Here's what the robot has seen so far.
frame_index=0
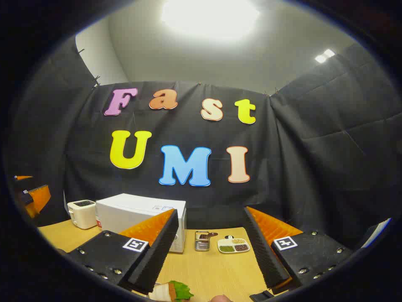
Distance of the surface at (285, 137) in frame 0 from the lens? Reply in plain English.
It's 0.906 m away.

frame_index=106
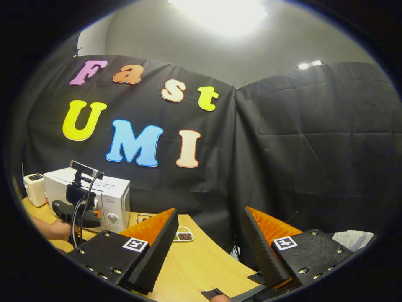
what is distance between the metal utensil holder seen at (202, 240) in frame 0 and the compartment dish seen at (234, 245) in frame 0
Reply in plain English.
My estimate is 0.168 m.

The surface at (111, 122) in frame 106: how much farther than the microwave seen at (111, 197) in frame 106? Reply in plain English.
Something like 0.340 m.

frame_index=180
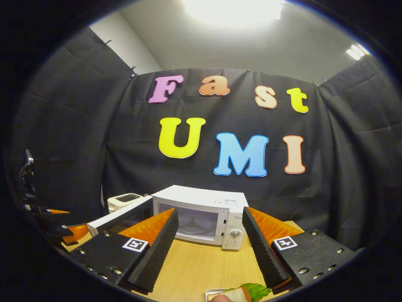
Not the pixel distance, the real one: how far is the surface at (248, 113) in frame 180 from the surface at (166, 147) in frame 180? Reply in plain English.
0.634 m

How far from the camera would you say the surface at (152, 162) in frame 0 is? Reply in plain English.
Close to 0.879 m.

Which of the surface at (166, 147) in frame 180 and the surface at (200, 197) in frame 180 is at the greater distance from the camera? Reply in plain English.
The surface at (166, 147) in frame 180, I'd say.

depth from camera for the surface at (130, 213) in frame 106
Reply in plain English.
Estimated at 0.663 m.

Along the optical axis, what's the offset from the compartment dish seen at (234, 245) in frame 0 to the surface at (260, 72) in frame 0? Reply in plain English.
Roughly 1.331 m.

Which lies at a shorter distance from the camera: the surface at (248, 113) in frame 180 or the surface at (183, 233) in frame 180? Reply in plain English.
It looks like the surface at (183, 233) in frame 180 is nearer.

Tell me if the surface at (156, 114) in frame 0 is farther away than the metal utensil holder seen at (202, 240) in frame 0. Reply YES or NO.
YES.

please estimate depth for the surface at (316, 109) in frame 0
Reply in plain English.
I'd say 0.621 m.

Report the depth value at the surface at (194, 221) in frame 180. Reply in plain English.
The surface at (194, 221) in frame 180 sits about 0.551 m away.

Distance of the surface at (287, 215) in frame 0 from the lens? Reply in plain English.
Maybe 0.734 m.

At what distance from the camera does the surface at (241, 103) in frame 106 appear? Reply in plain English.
Looks like 1.084 m.

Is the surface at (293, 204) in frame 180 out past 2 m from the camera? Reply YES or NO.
NO.

